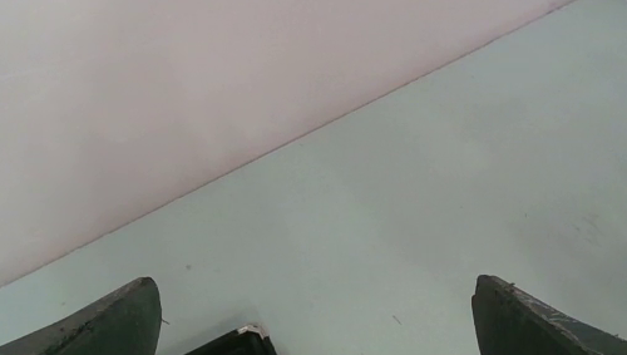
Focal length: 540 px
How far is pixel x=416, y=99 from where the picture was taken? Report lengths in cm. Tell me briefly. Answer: Maybe 60.0 cm.
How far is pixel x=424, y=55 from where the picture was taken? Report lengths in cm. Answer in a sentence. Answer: Its depth is about 61.4 cm.
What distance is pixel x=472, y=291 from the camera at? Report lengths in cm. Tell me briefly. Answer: Roughly 43.0 cm.
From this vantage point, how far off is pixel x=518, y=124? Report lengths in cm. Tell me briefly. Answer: Looks like 55.0 cm.
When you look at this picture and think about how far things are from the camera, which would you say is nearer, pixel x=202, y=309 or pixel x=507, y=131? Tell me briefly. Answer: pixel x=202, y=309
